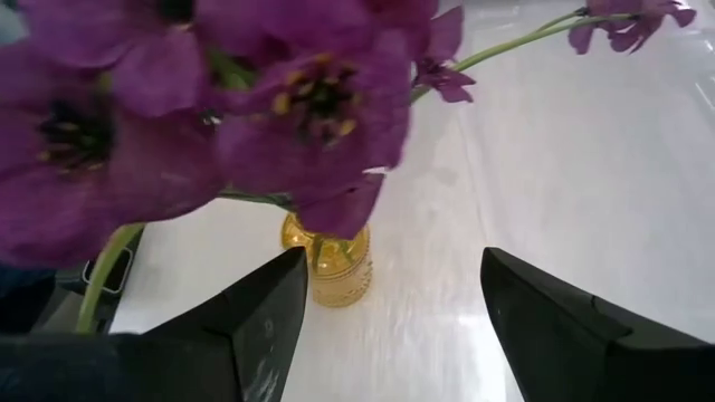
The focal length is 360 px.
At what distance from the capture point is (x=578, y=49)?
155mm

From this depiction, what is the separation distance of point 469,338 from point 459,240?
8.8 cm

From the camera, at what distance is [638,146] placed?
38.0 centimetres

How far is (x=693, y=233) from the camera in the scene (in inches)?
12.94

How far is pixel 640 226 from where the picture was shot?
0.34 m

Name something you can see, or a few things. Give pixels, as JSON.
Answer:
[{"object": "yellow glass vase", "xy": [326, 262]}]

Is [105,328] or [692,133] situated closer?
[105,328]

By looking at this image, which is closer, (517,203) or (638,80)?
(517,203)

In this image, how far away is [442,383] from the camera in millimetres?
282

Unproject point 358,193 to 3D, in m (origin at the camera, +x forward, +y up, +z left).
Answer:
(0.090, 0.002, 0.001)

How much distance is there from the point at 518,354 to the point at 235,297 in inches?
2.60

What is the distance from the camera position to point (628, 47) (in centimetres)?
15.6

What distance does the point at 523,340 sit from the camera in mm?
82

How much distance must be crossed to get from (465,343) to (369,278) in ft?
0.31

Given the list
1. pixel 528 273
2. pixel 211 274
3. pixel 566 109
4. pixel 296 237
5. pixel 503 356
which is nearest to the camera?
pixel 528 273

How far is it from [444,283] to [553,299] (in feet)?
0.84

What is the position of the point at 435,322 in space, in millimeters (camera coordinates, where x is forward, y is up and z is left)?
(305, -100, -62)

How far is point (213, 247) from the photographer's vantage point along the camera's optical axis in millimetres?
352
